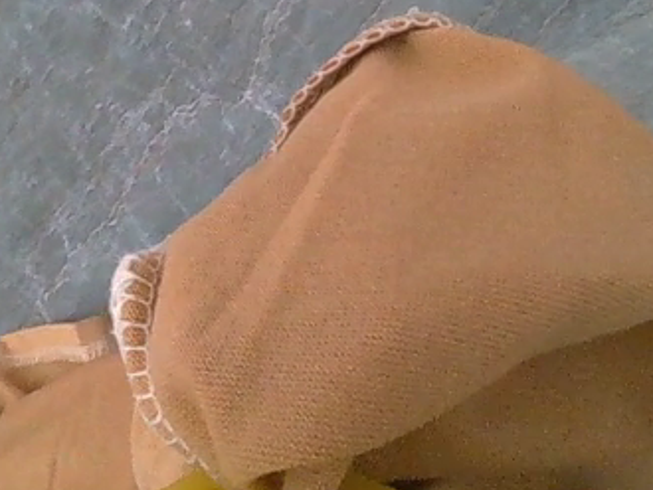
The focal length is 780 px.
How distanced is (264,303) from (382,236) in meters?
0.014

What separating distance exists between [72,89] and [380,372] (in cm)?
29.5

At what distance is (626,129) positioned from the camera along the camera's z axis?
0.095 m

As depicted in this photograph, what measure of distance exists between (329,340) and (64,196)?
0.291 m

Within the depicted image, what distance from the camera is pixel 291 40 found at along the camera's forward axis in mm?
280

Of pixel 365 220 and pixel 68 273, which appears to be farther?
pixel 68 273

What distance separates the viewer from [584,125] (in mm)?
92

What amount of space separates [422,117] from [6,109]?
31.4cm

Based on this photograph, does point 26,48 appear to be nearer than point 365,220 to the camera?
No

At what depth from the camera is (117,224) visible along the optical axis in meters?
0.324

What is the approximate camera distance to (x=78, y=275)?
337 millimetres

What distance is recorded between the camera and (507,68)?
93mm

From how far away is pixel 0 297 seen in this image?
361 millimetres

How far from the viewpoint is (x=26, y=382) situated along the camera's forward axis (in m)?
0.340

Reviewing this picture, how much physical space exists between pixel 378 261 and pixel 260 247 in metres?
0.012

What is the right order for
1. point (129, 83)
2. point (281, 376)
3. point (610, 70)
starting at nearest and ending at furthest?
1. point (281, 376)
2. point (610, 70)
3. point (129, 83)

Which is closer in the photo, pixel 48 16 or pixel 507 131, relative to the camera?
pixel 507 131

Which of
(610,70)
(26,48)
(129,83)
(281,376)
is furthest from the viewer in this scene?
(26,48)

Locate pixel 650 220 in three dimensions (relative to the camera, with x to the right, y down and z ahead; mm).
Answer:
(37, -3, 90)

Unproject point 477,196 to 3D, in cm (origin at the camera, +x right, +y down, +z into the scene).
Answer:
(1.6, -0.5, 8.3)

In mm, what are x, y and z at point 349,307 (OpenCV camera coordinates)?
(2, 6, 74)

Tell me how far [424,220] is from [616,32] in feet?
0.587

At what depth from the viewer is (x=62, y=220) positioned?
339 millimetres
